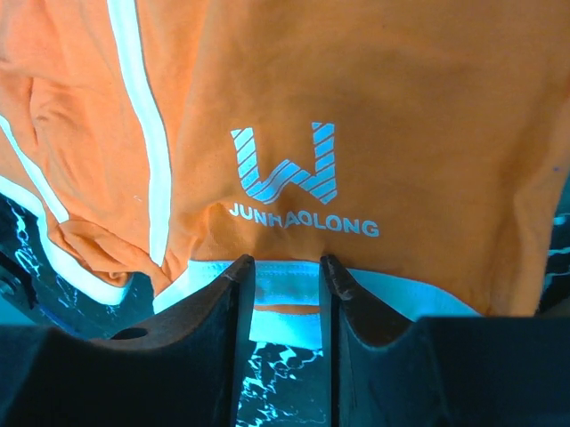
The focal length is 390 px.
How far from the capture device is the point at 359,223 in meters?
0.127

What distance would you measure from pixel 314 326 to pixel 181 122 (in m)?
0.100

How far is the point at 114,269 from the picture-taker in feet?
0.688

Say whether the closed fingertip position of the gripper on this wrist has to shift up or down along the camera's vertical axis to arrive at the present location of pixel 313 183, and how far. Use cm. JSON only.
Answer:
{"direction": "up", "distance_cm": 2.9}

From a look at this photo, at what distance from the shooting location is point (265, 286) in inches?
6.44

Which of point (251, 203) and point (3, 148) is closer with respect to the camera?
point (251, 203)

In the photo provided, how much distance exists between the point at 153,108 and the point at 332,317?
0.096 meters

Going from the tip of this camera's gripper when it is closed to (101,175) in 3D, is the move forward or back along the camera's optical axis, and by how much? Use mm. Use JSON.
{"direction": "forward", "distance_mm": 24}

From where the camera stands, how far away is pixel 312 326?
169mm

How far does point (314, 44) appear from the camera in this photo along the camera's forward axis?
0.334 feet

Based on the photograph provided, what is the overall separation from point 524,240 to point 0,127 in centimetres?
23.7

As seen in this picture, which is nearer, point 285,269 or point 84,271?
point 285,269

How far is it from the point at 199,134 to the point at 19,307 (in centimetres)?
42.3

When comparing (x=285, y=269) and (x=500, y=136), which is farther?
(x=285, y=269)

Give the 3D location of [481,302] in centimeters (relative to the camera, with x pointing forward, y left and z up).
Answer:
(11.9, -6.3, -2.8)

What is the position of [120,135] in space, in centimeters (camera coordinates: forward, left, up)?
(15.7, 6.5, 3.1)

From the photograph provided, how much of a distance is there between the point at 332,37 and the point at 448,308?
9.1 cm

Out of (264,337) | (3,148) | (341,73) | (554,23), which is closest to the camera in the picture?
(554,23)

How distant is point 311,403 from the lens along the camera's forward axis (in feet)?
0.750

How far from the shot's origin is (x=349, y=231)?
131 millimetres

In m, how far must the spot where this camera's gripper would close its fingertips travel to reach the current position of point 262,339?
0.056

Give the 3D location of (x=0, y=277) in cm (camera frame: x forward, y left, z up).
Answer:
(38.6, 27.6, -6.2)

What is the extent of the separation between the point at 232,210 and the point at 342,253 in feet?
0.145

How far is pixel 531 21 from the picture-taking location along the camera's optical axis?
78 millimetres

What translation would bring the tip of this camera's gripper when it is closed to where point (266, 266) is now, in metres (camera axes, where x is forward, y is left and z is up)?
(0.008, 0.007, -0.002)

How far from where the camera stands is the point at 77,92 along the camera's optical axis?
15.6cm

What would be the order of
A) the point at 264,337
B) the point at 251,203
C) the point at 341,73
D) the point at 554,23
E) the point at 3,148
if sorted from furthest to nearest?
the point at 3,148 > the point at 264,337 > the point at 251,203 > the point at 341,73 > the point at 554,23
